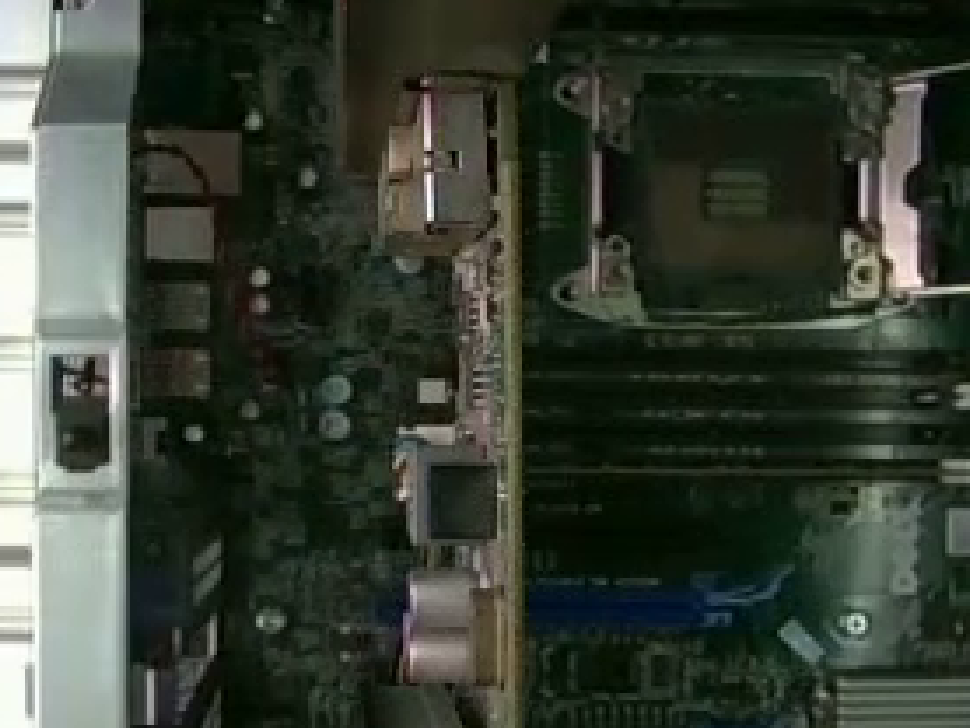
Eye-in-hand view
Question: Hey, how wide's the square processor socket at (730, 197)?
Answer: roughly 2.5 in

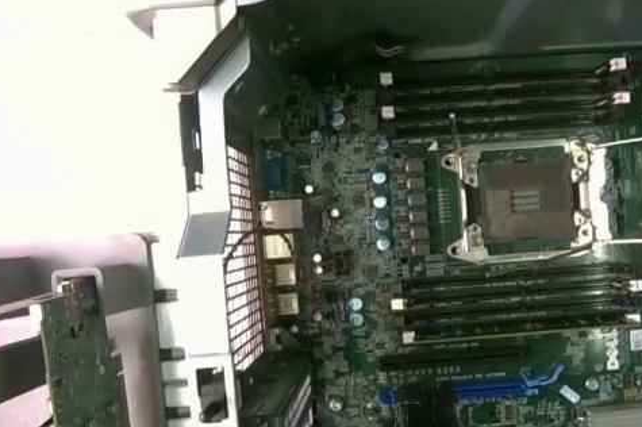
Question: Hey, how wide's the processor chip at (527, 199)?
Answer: roughly 2.3 in

